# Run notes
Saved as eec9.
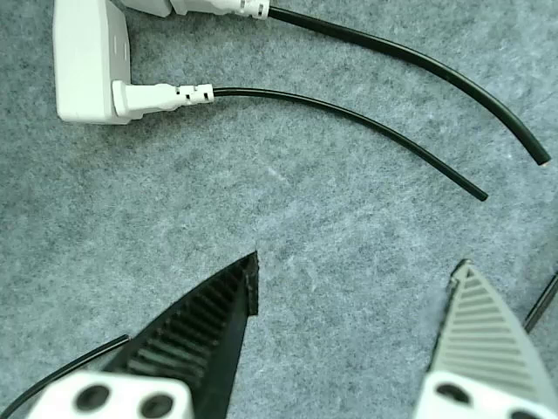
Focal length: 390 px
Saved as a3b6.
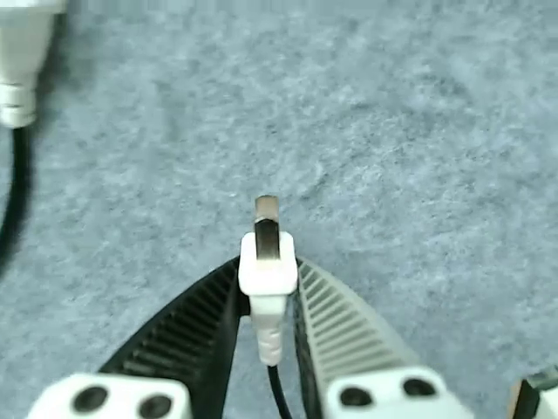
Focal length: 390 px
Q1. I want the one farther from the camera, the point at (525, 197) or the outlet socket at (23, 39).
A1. point at (525, 197)

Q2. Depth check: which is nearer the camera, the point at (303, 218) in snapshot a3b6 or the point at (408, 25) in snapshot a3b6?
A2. point at (408, 25) in snapshot a3b6

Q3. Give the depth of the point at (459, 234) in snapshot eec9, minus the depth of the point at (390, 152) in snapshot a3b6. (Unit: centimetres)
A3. 6.6

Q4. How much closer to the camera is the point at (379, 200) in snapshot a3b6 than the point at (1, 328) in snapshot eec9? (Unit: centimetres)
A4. 8.1

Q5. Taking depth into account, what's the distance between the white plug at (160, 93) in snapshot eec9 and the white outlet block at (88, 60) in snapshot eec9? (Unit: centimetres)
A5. 2.8

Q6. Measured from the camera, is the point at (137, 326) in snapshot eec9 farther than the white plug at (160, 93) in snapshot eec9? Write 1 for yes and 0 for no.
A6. 1

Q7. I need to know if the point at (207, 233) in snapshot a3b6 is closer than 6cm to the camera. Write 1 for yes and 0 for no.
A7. 0

